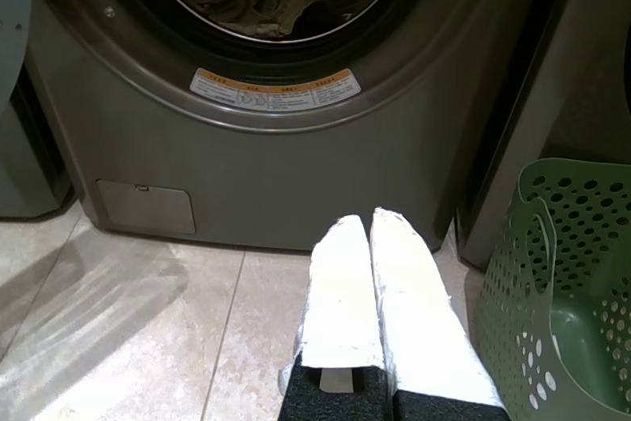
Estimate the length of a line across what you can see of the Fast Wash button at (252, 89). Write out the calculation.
Real size: about 23.5 cm
Opposite edges: (190, 89), (360, 90)
Size in the image = sqrt((360 - 190)^2 + (90 - 89)^2) = 170 px
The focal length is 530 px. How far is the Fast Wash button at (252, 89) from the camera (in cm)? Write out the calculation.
Depth = focal length * real size / size in the image = 530 * 23.5 / 170 = 73.3 cm
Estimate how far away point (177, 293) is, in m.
0.919
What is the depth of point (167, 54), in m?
0.696
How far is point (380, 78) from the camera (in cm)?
69.6
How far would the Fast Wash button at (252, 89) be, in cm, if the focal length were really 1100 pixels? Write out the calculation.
Depth = focal length * real size / size in the image = 1100 * 23.5 / 170 = 152.1 cm
